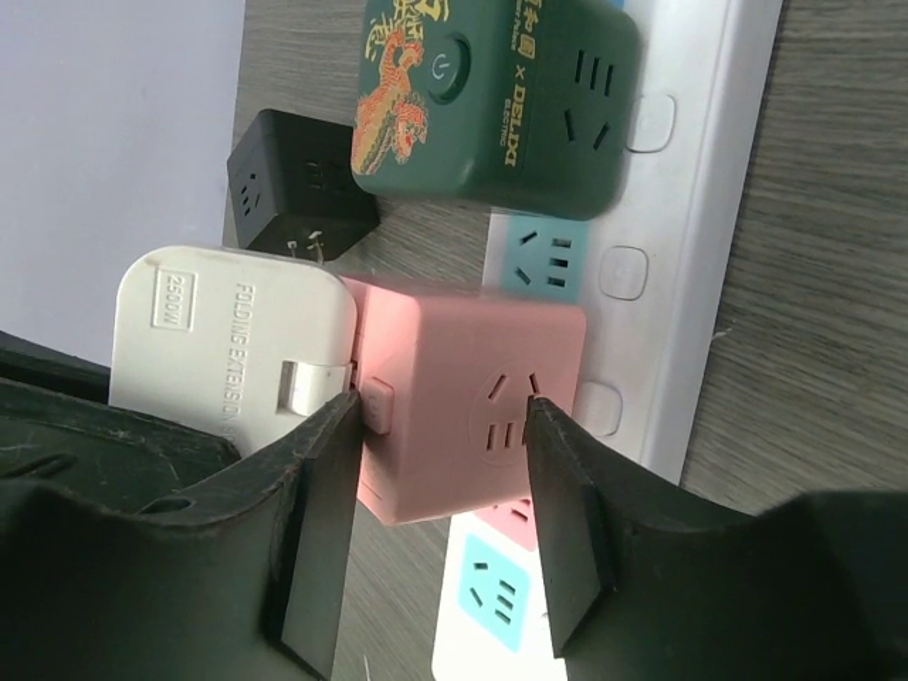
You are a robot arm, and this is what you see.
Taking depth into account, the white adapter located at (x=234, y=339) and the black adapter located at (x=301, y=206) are 14.8 cm apart.
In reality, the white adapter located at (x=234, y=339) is 6.0 cm wide.
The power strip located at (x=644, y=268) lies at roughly 15.9 cm from the camera.
